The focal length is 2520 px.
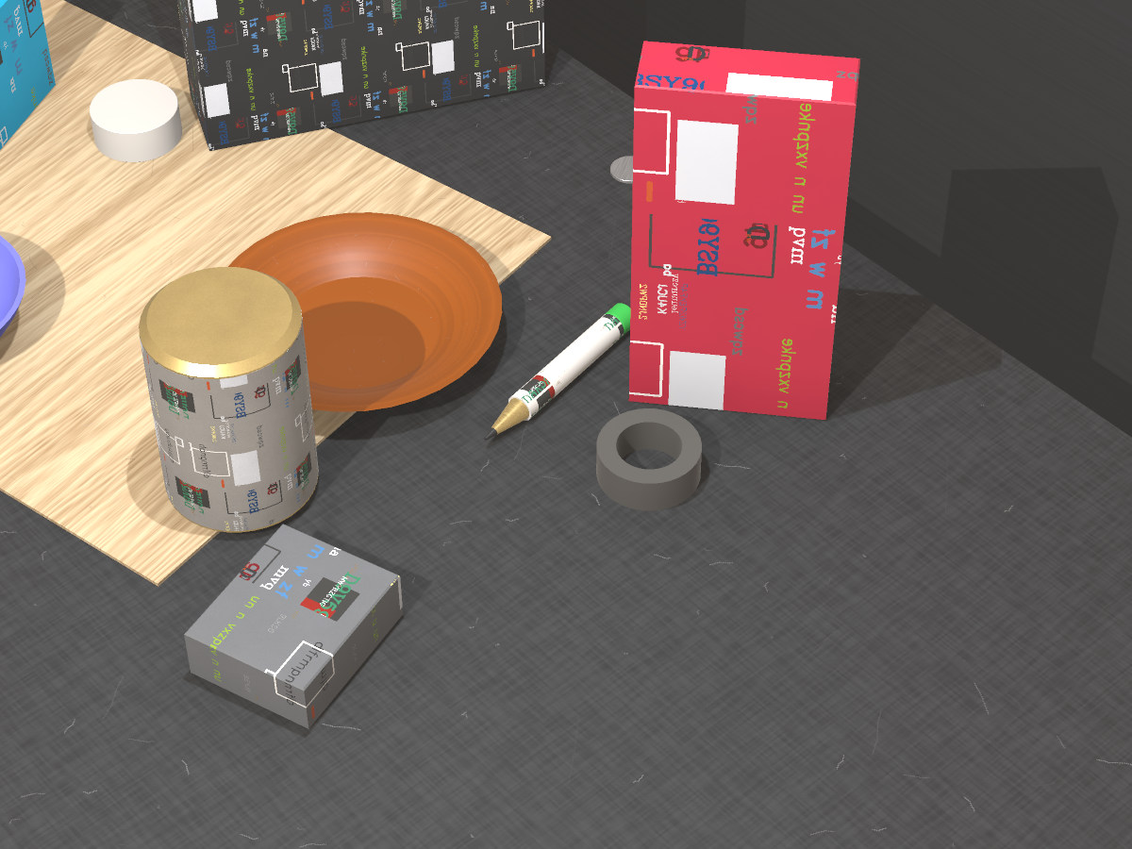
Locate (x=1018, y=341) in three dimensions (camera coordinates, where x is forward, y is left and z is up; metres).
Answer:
(1.661, -0.298, 0.054)

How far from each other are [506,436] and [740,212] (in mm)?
172

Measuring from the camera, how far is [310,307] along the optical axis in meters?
1.30

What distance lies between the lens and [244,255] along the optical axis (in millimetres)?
1308

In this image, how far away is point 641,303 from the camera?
1.21 m

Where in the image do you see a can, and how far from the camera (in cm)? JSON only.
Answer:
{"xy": [230, 398], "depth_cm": 113.0}

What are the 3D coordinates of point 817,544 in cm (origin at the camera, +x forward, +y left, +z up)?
(119.3, -11.9, -5.7)

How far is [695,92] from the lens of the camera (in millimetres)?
1119

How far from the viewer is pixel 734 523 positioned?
47.37 inches

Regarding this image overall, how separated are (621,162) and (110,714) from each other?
1.474ft

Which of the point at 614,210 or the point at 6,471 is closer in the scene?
the point at 6,471

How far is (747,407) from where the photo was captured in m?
1.25

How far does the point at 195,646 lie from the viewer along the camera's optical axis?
112.2cm

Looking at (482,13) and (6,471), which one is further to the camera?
(482,13)

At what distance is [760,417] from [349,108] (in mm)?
319

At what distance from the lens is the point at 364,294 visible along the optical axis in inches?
51.59

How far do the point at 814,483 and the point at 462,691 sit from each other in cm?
21.1

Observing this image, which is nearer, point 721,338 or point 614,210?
point 721,338
